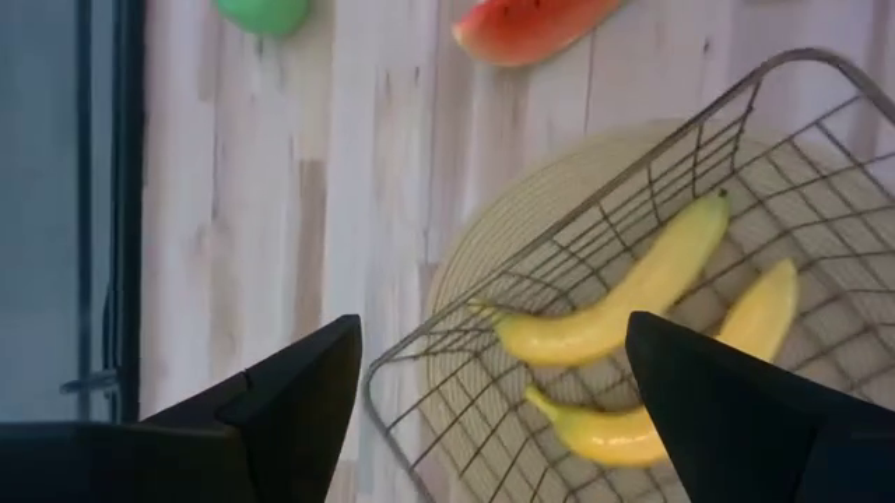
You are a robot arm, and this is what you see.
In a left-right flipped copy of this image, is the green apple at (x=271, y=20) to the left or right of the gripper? right
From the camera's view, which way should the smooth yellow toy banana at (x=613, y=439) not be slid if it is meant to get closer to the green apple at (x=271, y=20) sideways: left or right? right
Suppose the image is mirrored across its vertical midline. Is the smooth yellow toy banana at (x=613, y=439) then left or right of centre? left
